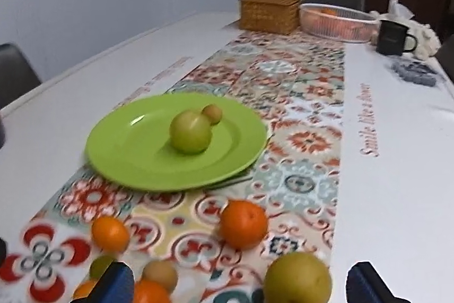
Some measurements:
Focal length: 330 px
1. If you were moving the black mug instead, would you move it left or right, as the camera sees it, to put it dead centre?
left
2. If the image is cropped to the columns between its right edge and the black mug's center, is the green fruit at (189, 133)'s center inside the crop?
no
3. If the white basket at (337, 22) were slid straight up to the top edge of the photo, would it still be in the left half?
no
